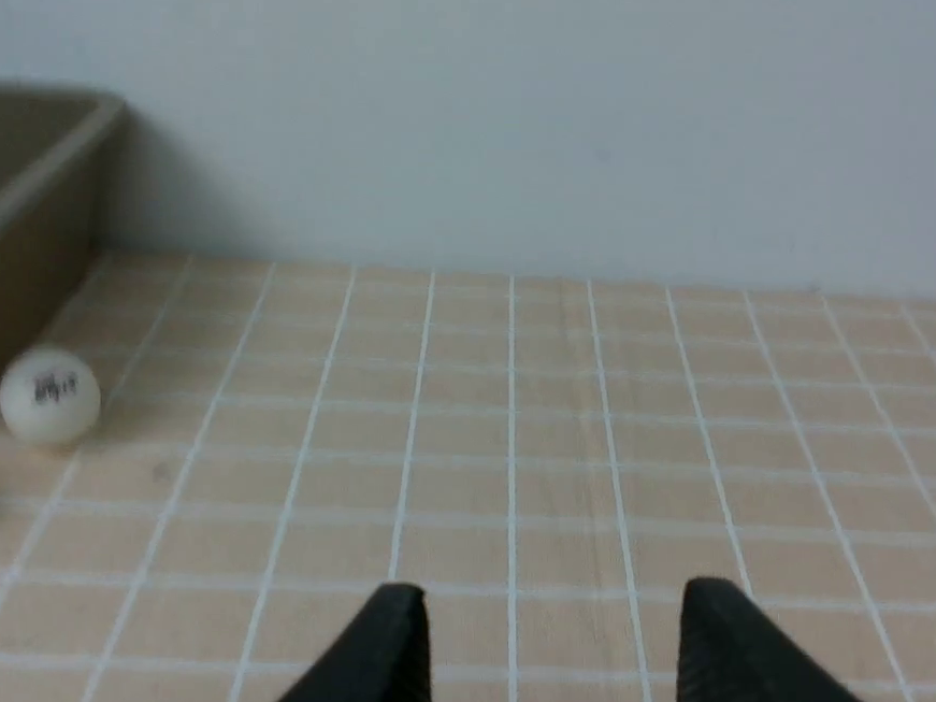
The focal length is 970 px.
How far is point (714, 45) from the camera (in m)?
0.526
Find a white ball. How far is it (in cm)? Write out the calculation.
Location: (47, 390)
Edge pixels: (49, 348), (49, 445)
Apparent span = 445 − 348 = 97 px
Actual span ≈ 4.2 cm
Distance from the camera = focal length × actual span ÷ apparent span = 970 × 4.2 ÷ 97 = 42.0 cm
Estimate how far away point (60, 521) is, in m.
0.397
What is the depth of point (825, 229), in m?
0.588
